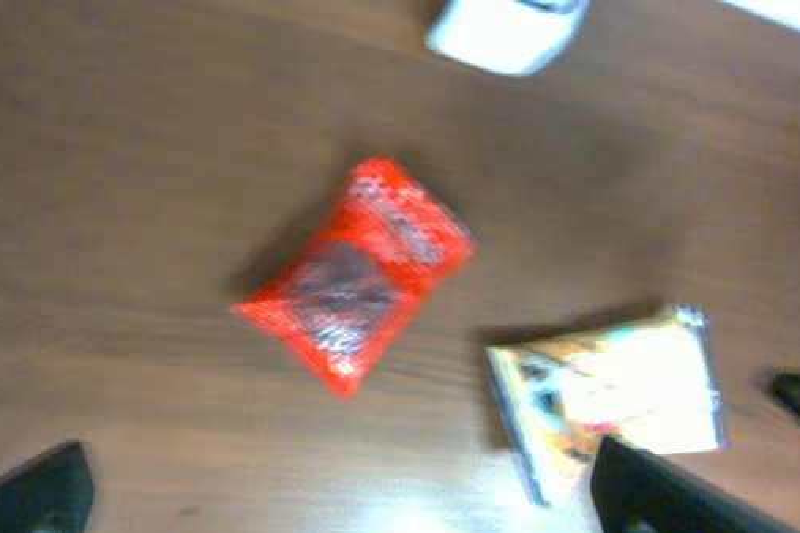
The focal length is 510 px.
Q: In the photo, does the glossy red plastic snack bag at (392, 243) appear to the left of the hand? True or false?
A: false
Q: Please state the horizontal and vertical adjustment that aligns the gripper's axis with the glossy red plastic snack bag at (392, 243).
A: 36 millimeters to the right / 75 millimeters down
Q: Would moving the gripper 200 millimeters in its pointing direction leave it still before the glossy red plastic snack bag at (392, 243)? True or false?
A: true
